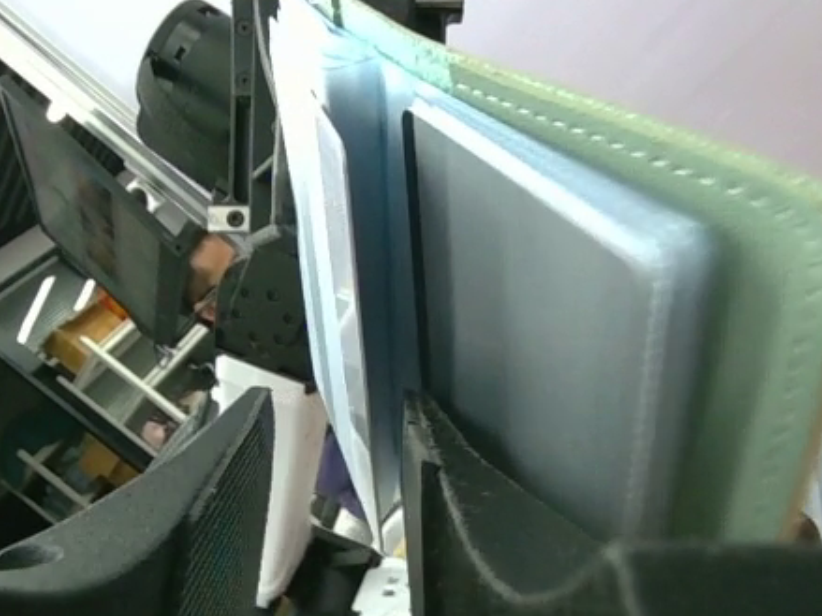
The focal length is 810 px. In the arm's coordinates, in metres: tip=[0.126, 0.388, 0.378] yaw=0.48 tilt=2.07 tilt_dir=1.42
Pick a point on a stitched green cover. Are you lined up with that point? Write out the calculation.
Stitched green cover: pixel (789, 225)
Where the gripper would land if it went straight down: (375, 442)
Gap right in the picture ≈ 0.054 m
Gap up in the picture ≈ -0.076 m, ignoring height (the point only appears above the landing spot because of the viewpoint)
Picture right, in the arm's axes = (cos(yaw), sin(yaw)) = (cos(0.48), sin(0.48)) = (0.887, 0.462)
Picture up, in the arm's axes = (-sin(yaw), cos(yaw)) = (-0.462, 0.887)
Move = gap right · picture right + gap up · picture up = 0.054 · (0.887, 0.462) + (-0.076) · (-0.462, 0.887) = (0.083, -0.042) m
Target = tip + move = (0.126, 0.388) + (0.083, -0.042) = (0.209, 0.346) m
Distance to move = √(0.083² + (-0.042)²) = 0.093 m
Lined up (within 0.02 m)? 0.093 ≥ 0.02, so no
